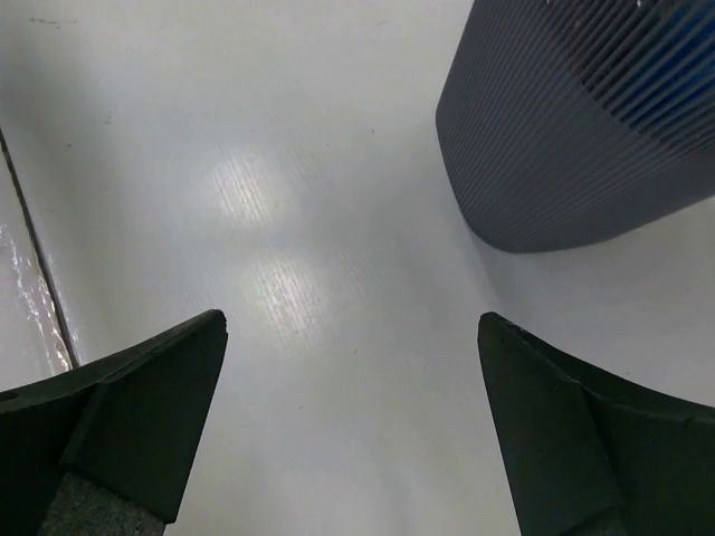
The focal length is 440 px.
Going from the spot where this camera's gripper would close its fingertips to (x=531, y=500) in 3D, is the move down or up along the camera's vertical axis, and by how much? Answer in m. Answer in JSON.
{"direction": "down", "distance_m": 0.036}

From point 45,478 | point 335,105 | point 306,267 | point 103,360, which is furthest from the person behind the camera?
point 335,105

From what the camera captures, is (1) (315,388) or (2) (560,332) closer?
(1) (315,388)

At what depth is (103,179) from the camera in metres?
0.38

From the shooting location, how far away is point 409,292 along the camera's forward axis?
1.271ft

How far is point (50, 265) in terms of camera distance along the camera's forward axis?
34.9cm

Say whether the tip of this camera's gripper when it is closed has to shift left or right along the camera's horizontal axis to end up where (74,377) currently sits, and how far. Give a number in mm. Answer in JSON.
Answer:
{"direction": "left", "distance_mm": 53}

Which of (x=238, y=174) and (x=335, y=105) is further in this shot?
(x=335, y=105)

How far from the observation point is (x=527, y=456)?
0.10 metres

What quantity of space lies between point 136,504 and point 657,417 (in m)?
0.10

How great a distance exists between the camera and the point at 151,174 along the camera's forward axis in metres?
0.39

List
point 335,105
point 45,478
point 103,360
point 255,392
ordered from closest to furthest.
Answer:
point 45,478 < point 103,360 < point 255,392 < point 335,105

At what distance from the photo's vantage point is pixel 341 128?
1.406 ft

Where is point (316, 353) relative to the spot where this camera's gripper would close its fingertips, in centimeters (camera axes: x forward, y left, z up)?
(21.0, 3.6, -5.3)

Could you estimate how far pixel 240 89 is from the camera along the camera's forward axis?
16.75 inches

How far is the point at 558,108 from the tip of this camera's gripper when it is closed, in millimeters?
195

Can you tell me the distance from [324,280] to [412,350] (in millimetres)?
96

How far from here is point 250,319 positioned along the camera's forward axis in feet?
1.18

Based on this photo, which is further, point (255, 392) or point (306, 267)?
point (306, 267)

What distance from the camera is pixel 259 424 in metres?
0.34

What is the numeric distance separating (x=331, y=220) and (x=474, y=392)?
19.4 cm

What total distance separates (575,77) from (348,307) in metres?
0.23

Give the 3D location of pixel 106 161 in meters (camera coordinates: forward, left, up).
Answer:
(0.383, 0.230, 0.091)

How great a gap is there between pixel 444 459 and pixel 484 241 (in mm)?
195

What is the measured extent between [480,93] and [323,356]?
24.0 cm

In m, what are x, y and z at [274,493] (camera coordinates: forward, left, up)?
(0.323, 0.069, -0.170)

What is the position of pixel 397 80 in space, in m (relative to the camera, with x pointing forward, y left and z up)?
(0.457, -0.031, 0.192)
